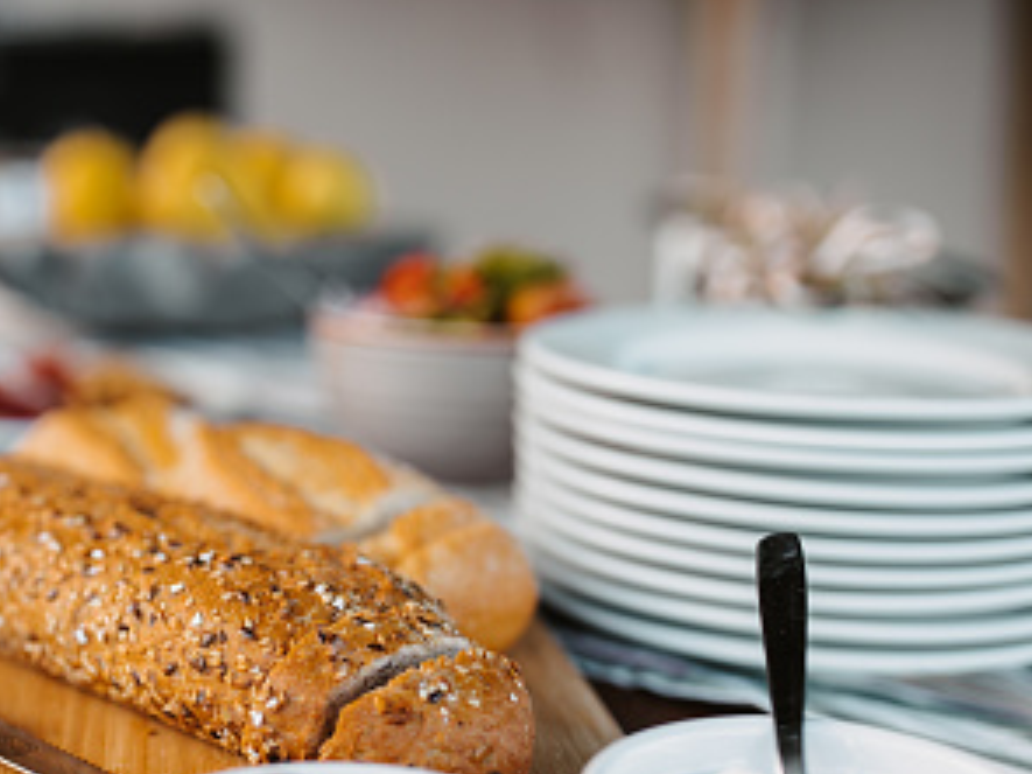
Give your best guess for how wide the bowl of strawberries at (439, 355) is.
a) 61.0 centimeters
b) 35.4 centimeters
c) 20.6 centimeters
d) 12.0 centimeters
d
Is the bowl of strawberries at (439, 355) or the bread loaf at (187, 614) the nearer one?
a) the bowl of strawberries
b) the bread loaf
b
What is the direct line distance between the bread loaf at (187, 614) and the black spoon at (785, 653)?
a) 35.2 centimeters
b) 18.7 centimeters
b
